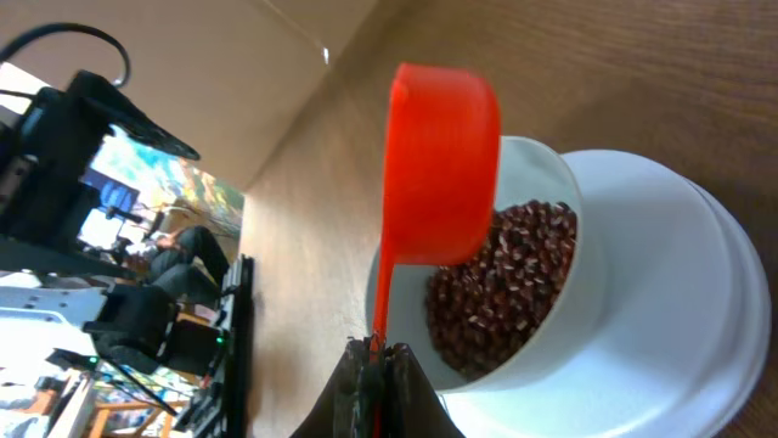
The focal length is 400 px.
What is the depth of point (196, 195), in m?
2.626
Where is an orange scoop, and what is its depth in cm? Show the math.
Location: (444, 113)
Opposite edges: (384, 203), (490, 213)
Size in the image = sqrt((490 - 384)**2 + (213 - 203)**2) = 106 px
True size ~ 2.7 cm
Depth = focal length * true size / size in the image = 400 * 2.7 / 106 = 10.2 cm
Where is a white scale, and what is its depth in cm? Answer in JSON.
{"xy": [660, 377], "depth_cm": 13.8}
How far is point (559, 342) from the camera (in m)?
0.143
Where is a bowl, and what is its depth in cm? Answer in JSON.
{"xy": [536, 177], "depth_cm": 19.1}
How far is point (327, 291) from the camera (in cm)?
43.4
